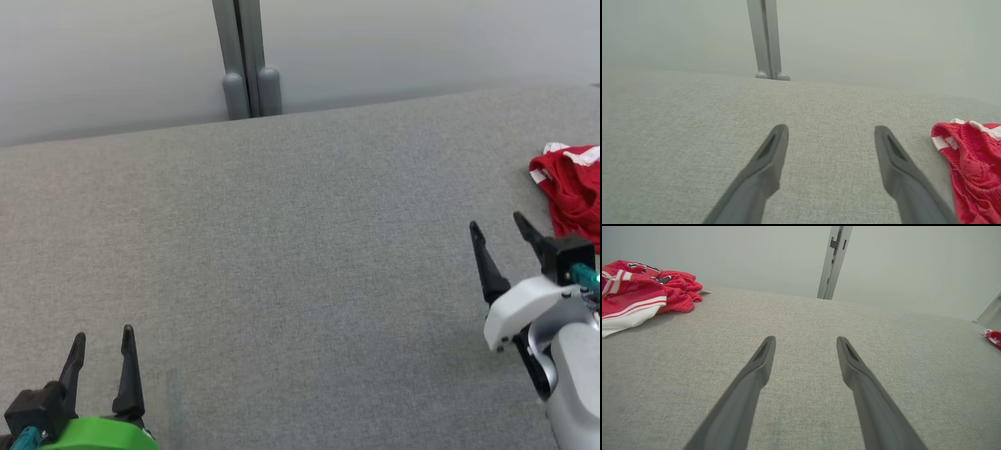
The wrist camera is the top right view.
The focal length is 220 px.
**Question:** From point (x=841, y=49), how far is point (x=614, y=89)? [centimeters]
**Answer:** 52.3cm

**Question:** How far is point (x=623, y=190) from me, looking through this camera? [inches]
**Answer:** 8.6in

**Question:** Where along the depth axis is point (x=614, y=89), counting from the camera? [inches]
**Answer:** 14.7in

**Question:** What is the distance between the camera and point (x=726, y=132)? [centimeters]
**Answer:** 27.8cm

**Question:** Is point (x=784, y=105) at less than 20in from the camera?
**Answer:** yes

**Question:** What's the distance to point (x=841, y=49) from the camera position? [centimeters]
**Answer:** 64.5cm

